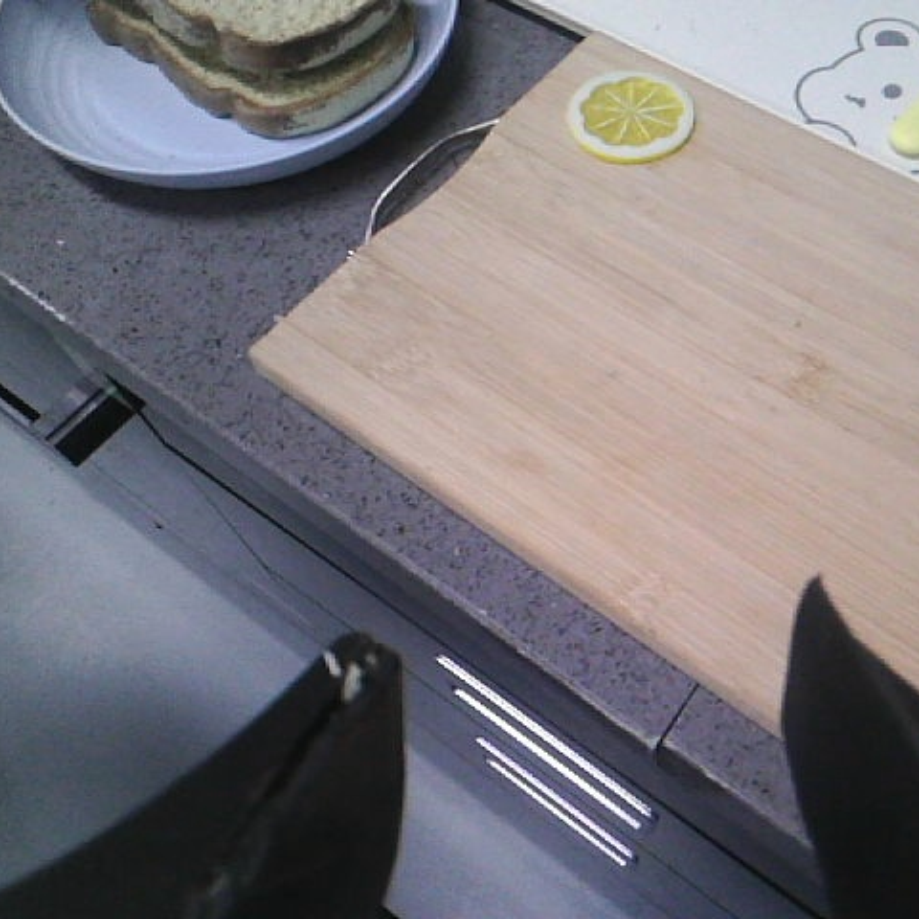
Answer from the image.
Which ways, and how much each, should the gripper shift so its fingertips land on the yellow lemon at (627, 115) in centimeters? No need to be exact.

2 centimeters to the right, 6 centimeters up, 36 centimeters forward.

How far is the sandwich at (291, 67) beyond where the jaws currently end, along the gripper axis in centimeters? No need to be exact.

36 centimeters.

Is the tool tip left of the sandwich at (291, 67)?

Nope.

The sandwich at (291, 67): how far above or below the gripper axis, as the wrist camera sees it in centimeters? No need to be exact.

8 centimeters up.

